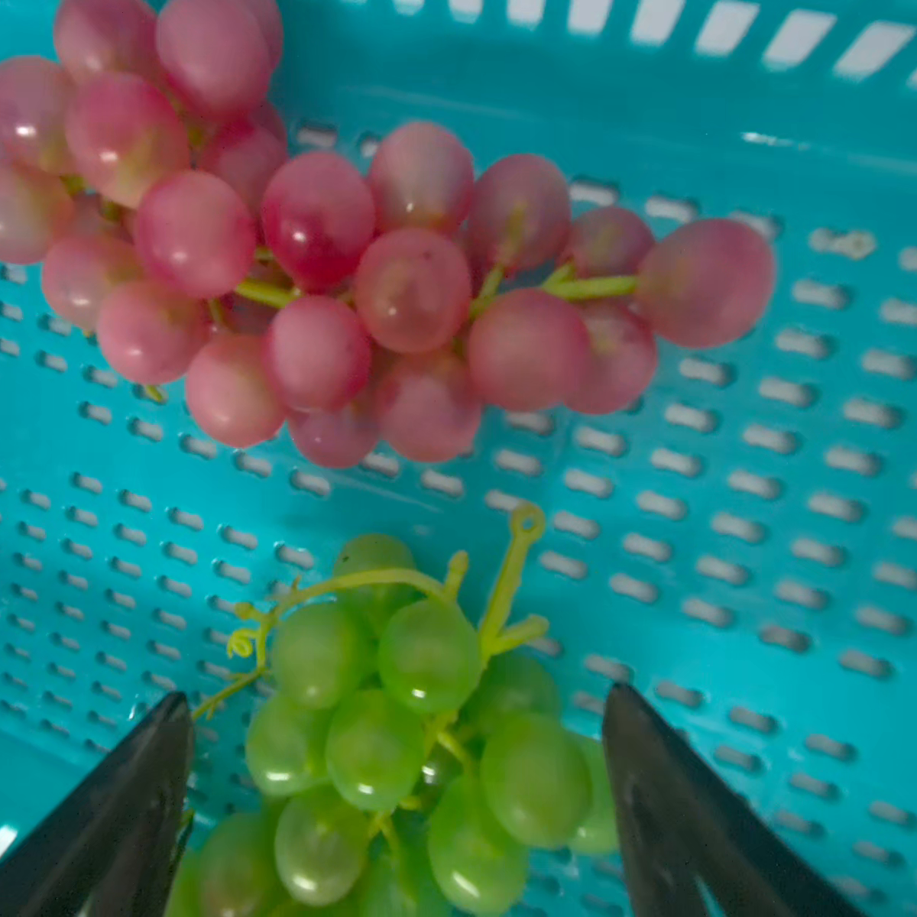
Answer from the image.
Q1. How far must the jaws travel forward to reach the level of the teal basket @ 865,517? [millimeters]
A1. 23

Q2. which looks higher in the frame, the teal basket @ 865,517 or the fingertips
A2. the teal basket @ 865,517

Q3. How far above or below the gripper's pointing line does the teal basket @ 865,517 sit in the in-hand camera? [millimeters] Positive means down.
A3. -30

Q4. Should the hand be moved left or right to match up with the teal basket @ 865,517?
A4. right

